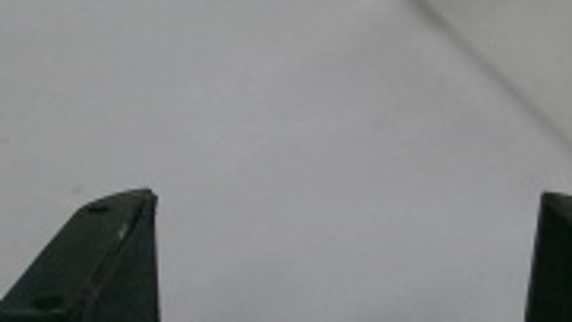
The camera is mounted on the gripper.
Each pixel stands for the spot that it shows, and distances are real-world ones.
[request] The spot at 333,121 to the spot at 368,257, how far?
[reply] 5.2cm
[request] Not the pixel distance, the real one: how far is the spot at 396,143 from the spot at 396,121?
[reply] 1.0cm
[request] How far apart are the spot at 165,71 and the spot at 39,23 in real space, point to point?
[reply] 5.3cm
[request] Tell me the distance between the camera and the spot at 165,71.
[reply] 23.3cm
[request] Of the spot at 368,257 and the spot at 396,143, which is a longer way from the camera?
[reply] The spot at 396,143
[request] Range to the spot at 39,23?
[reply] 24.7cm
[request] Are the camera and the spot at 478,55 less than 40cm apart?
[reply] Yes
